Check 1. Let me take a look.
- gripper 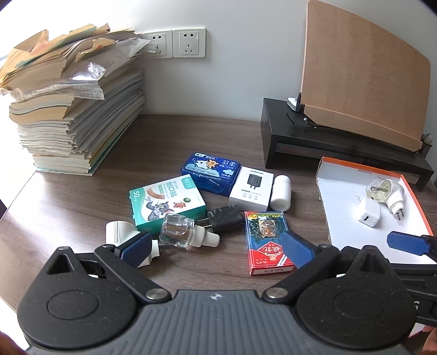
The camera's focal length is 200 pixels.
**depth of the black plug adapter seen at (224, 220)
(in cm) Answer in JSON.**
{"answer_cm": 26.9}

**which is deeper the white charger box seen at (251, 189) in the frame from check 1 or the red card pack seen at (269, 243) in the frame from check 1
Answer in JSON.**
{"answer": "white charger box"}

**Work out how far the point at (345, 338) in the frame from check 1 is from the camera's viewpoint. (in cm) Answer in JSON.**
{"answer_cm": 3.4}

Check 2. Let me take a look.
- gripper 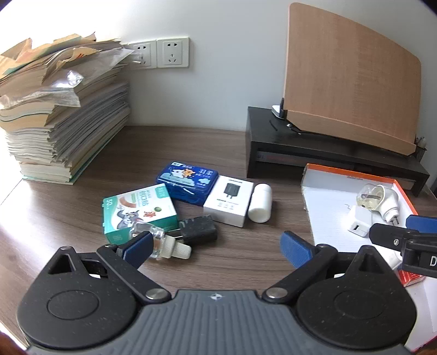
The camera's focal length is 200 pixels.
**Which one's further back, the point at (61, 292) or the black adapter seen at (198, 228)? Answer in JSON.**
{"answer": "black adapter seen at (198, 228)"}

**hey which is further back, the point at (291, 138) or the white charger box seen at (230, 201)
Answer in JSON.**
{"answer": "point at (291, 138)"}

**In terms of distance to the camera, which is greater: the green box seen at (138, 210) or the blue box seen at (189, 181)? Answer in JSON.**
{"answer": "blue box"}

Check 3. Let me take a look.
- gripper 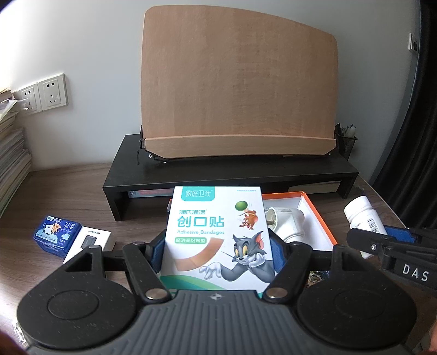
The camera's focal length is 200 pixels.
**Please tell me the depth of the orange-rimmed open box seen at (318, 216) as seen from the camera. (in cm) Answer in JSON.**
{"answer_cm": 28.9}

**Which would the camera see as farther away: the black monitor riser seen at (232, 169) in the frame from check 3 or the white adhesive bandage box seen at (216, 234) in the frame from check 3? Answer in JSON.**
{"answer": "black monitor riser"}

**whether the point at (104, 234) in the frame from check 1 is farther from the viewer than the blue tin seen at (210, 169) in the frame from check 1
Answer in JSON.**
{"answer": false}

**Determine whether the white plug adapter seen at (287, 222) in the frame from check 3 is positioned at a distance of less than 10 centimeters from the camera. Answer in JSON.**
{"answer": false}

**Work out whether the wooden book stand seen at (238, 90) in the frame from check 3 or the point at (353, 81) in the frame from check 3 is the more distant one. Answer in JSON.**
{"answer": "point at (353, 81) in the frame from check 3"}

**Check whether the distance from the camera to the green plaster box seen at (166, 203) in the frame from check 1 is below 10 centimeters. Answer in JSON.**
{"answer": false}

